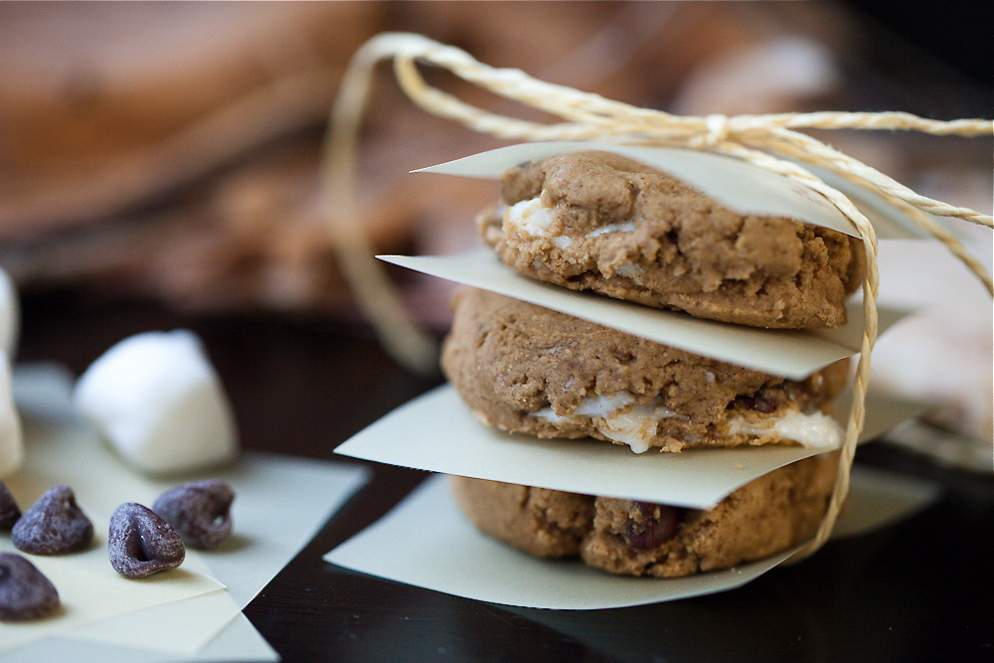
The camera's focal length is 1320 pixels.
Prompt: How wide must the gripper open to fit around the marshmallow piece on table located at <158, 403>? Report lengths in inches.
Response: About 0.9 in, judging by the image.

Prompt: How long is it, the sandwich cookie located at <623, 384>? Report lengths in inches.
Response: It measures roughly 2.1 in.

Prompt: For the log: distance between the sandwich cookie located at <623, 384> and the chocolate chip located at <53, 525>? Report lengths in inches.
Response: Estimated: 3.1 in.

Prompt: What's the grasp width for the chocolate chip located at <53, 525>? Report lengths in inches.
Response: Around 0.4 in across.

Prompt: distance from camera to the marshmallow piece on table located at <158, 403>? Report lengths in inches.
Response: Approximately 8.4 in.

